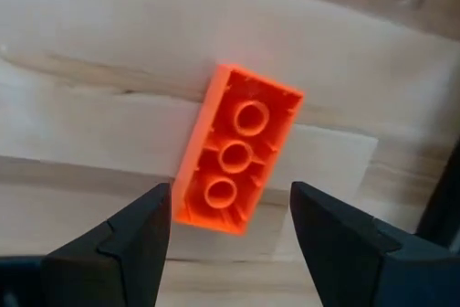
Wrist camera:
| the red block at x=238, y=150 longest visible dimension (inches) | 2.6 |
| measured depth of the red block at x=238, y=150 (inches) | 4.8 |
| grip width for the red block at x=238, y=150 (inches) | 1.4 |
